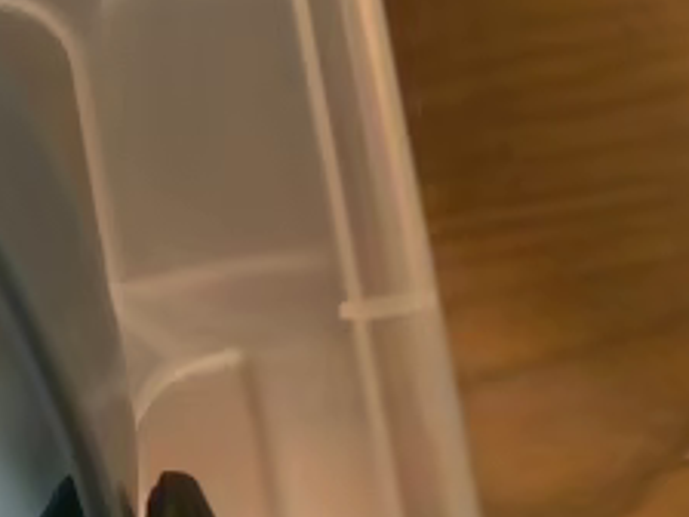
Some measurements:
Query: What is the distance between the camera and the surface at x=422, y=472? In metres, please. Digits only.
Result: 0.235
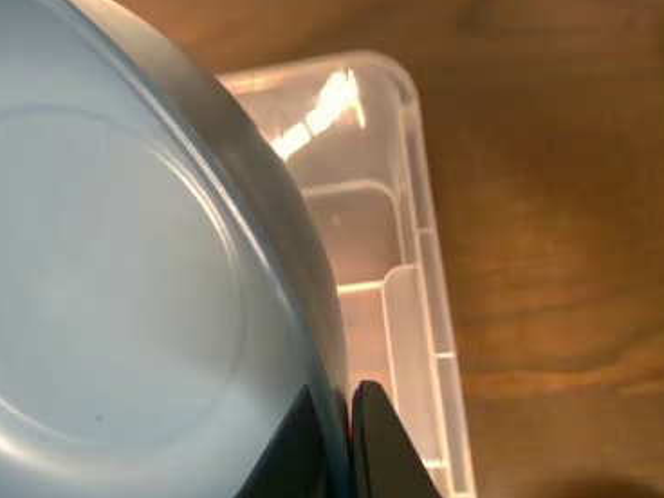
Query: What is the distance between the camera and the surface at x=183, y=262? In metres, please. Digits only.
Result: 0.135
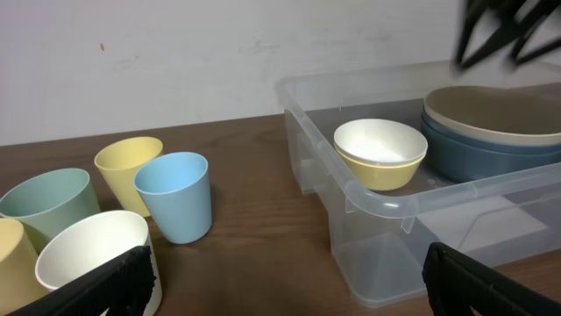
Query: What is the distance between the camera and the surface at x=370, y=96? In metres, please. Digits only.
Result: 0.413
